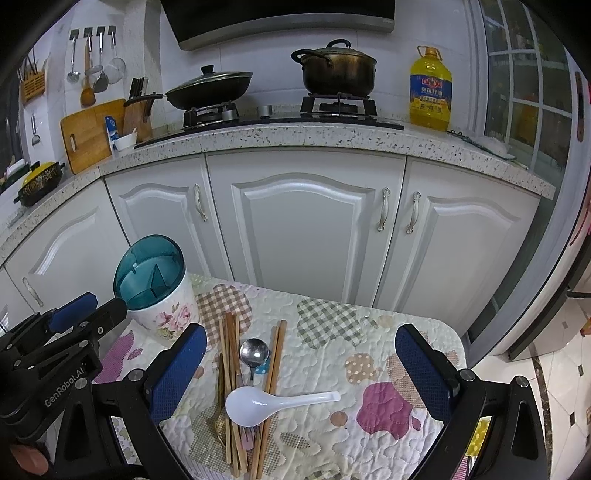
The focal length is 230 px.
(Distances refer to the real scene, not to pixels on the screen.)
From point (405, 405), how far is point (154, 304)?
34.2 cm

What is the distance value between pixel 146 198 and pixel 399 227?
2.306 feet

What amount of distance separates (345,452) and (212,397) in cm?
18.4

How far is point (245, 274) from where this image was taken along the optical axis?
0.69 m

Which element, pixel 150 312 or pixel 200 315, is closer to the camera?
pixel 150 312

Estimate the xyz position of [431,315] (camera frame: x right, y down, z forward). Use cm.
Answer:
(45.3, 18.1, 66.4)

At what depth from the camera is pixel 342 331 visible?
330mm

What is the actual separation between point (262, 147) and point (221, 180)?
0.14 metres

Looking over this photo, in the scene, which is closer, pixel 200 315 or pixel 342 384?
pixel 342 384

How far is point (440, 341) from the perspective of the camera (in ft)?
0.97

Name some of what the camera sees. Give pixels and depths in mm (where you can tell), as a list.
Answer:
- chopsticks (231, 355): 296 mm
- white spoon (259, 404): 238 mm
- metal spoon (254, 351): 292 mm
- whole table (417, 325)
- holder (159, 292)

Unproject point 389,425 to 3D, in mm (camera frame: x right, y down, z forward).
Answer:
(114, 203, 212)

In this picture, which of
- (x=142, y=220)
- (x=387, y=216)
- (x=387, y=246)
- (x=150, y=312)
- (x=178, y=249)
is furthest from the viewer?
(x=142, y=220)

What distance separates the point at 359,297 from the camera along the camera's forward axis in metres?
0.66

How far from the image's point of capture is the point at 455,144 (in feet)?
1.08

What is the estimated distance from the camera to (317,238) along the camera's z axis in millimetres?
554

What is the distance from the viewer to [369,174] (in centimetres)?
42.6

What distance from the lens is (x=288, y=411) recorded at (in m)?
0.24
